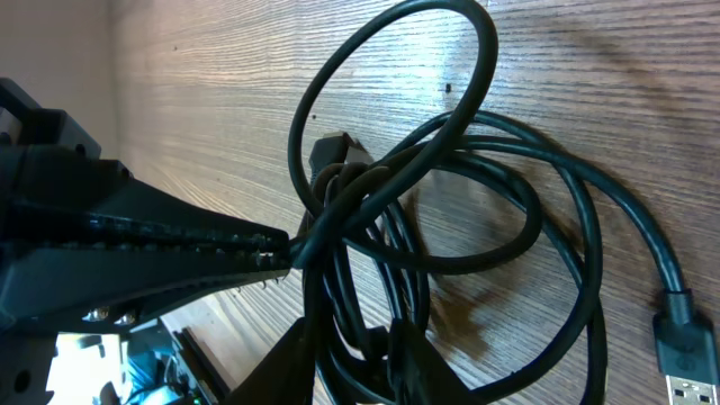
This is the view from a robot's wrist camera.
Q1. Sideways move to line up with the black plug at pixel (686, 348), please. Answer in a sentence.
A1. The lateral offset of the black plug at pixel (686, 348) from the gripper fingertips is 0.104 meters to the right.

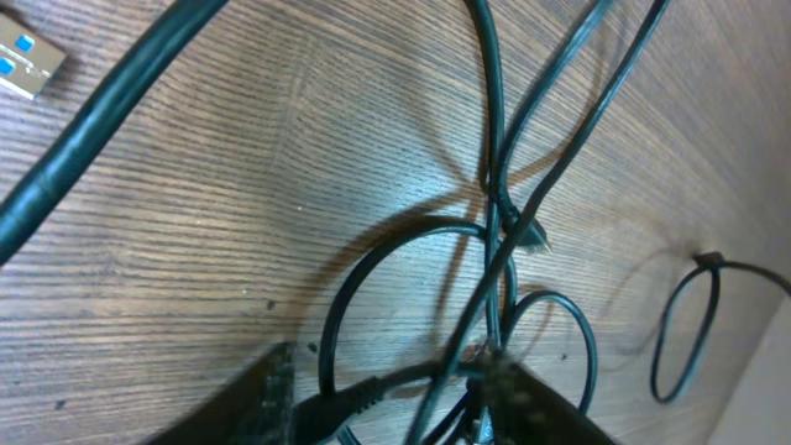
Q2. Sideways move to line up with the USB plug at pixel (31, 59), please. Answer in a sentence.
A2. The lateral offset of the USB plug at pixel (31, 59) from the gripper fingertips is 0.079 meters to the left.

